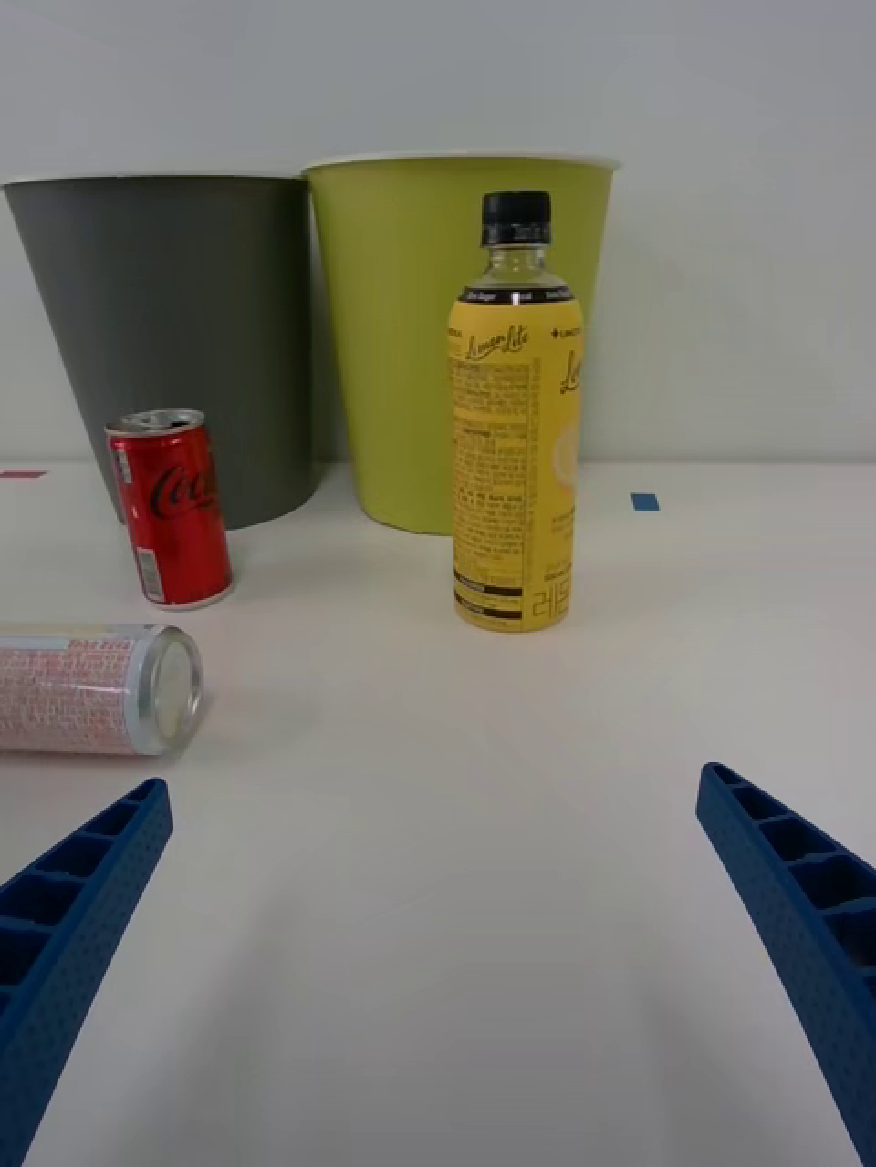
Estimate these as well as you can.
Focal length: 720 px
- What's the grasp width for the yellow-orange bottle?
- I'd estimate 6.0 cm.
- Is the short red can at (x=168, y=507) bigger than the yellow-orange bottle, or the other way around?
- The yellow-orange bottle, by longest dimension.
- Before I do anything, I need to know how wide the short red can at (x=168, y=507) is.
- It measures about 5.0 cm.
- What's the depth to the yellow-orange bottle?
- Roughly 32.5 cm from the viewpoint.
- Work out whether the gray bin or the slim orange-and-pink can at (x=97, y=690) is the more distant one.
- Looks like the gray bin.
- how far away is the short red can at (x=168, y=507) from the camera in this shot
- Roughly 38.2 cm.
